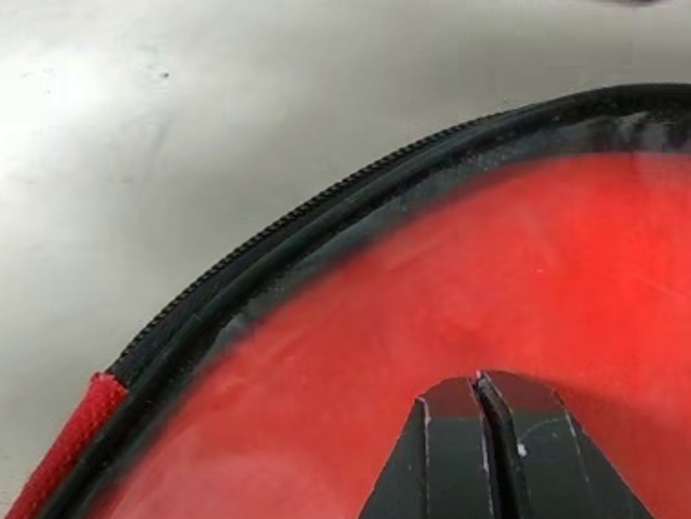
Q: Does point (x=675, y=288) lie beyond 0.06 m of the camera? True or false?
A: true
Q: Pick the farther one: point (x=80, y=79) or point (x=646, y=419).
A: point (x=80, y=79)
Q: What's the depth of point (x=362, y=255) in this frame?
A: roughly 0.117 m
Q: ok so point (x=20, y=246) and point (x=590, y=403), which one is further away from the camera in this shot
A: point (x=20, y=246)
